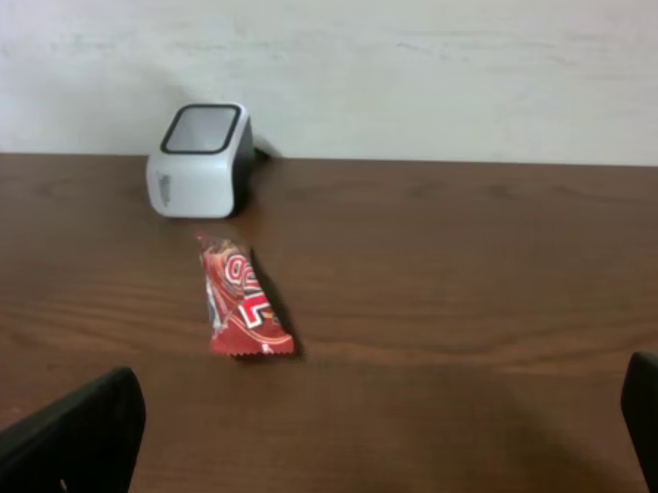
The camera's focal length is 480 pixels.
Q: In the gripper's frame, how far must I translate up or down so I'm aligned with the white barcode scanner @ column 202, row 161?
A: The gripper should go 5.8 cm down.
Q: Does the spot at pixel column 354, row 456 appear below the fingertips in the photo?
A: Yes.
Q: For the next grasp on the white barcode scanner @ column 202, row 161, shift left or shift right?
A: Pretty sure it's left.
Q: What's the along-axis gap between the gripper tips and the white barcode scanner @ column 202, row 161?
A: The white barcode scanner @ column 202, row 161 is 37.2 cm ahead.
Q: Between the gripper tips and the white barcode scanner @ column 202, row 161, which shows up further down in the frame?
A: The gripper tips are further down in the frame.
